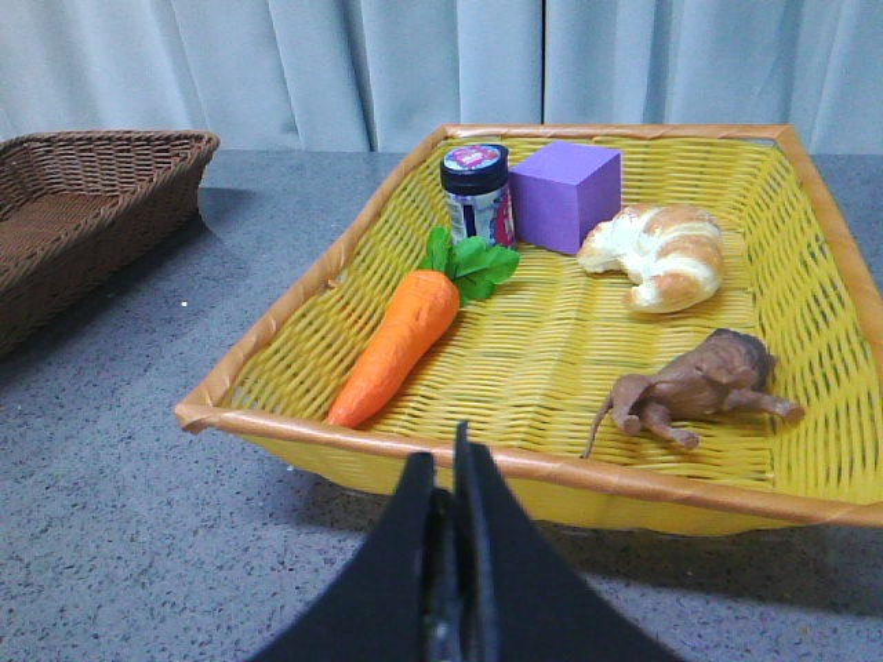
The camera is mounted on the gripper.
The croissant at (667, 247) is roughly 9.8 cm across.
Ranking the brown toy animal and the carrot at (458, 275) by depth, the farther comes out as the carrot.
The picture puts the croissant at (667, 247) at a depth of 43.1 cm.
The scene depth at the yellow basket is 40.4 cm.
